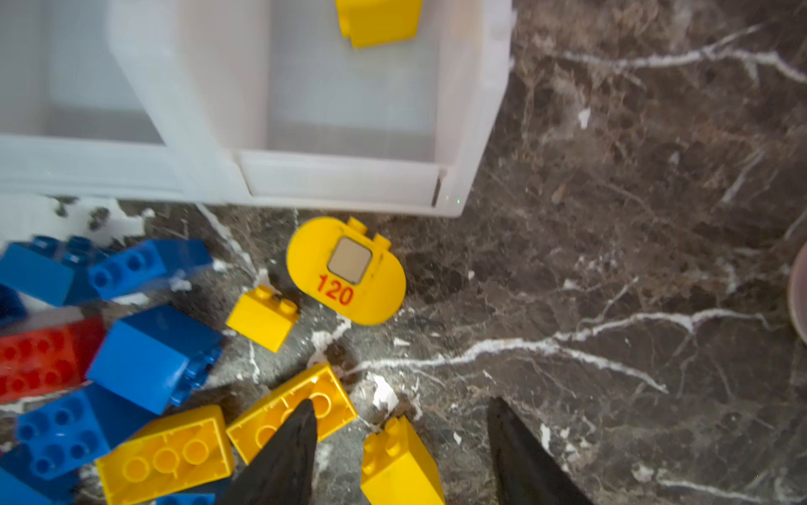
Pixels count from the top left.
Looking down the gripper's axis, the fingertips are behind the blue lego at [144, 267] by 4.9 cm.
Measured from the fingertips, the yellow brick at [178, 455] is 14.8 cm away.
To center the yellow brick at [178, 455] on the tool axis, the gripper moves 12.4 cm to the left and 7.5 cm down.
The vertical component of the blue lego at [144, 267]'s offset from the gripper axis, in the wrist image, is 2.5 cm up.
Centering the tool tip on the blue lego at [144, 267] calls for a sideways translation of 11.8 cm to the left.
